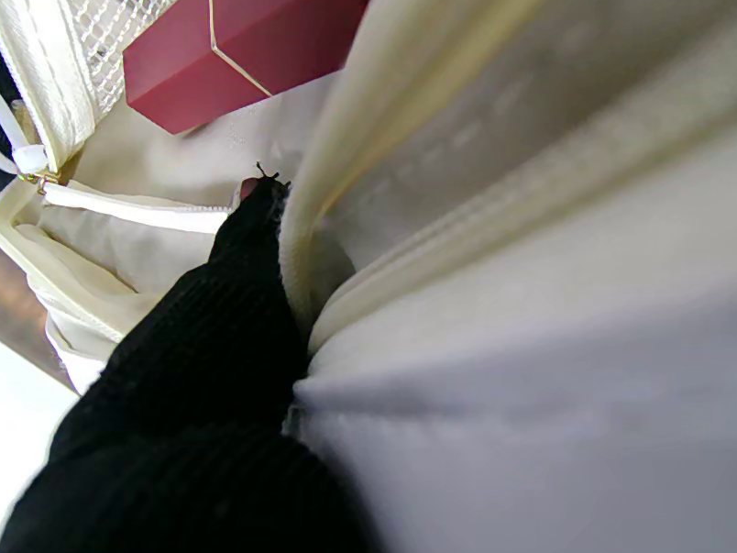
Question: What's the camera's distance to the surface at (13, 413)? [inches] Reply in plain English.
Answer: Its depth is about 15 inches.

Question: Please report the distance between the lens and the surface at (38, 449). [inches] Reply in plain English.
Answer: It's 14 inches away.

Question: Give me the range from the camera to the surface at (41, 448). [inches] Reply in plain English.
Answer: About 14 inches.

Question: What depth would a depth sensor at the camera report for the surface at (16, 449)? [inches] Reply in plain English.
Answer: Around 14 inches.

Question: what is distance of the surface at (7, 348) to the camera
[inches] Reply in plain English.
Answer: Roughly 15 inches from the viewpoint.

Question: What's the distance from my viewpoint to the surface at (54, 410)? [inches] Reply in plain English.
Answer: Roughly 15 inches from the viewpoint.

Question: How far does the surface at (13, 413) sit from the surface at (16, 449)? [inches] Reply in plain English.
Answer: Just about 1 inch.

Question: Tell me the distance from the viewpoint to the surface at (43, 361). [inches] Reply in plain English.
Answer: Roughly 15 inches from the viewpoint.

